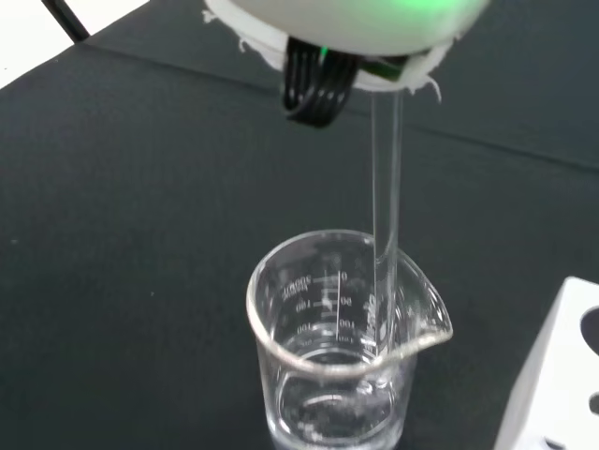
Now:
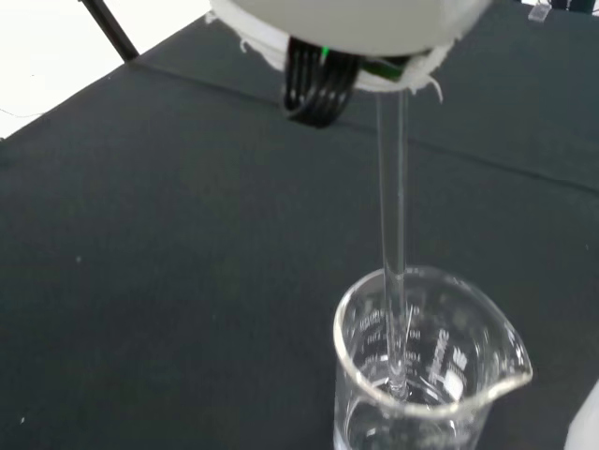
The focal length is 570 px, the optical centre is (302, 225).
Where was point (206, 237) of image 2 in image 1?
[148, 216]
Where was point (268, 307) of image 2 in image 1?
[209, 283]
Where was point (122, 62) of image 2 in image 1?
[71, 43]
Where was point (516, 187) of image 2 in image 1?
[466, 155]
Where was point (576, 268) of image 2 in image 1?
[522, 233]
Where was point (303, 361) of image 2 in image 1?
[243, 336]
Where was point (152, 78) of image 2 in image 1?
[99, 59]
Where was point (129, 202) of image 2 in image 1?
[70, 183]
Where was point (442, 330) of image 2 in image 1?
[371, 295]
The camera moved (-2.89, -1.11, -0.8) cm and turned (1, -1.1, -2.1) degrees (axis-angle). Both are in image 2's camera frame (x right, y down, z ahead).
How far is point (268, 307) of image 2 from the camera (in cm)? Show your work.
In image 1: (209, 283)
Lens distortion: small
Without the rotation = (209, 283) rotated by (-1, 1.1, 2.1) degrees = (218, 290)
Disparity in x = 218 − 268 = -50 px
Pixels from centre = 218 − 302 = -84 px
Depth = (focal length × move right − pixels from centre × move ahead) ÷ disparity = (570 × (-2.89) − (-84) × (-0.8)) ÷ (-50) = (-1647.3 − 67.2) ÷ (-50) = -1714.5 ÷ (-50) = 34.3 cm
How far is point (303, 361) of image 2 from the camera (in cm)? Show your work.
In image 1: (243, 336)
Lens distortion: small
Without the rotation = (243, 336) rotated by (-1, 1.1, 2.1) degrees = (250, 344)
Disparity in x = 250 − 303 = -53 px
Pixels from centre = 250 − 302 = -52 px
Depth = (focal length × move right − pixels from centre × move ahead) ÷ disparity = (570 × (-2.89) − (-52) × (-0.8)) ÷ (-53) = (-1647.3 − 41.6) ÷ (-53) = -1688.9 ÷ (-53) = 31.9 cm
